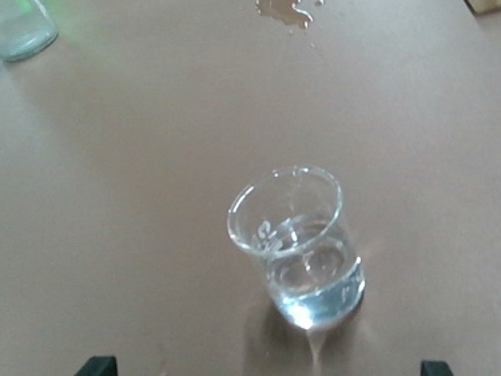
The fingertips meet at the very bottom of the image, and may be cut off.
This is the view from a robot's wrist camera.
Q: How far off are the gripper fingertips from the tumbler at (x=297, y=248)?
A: 7.7 centimetres
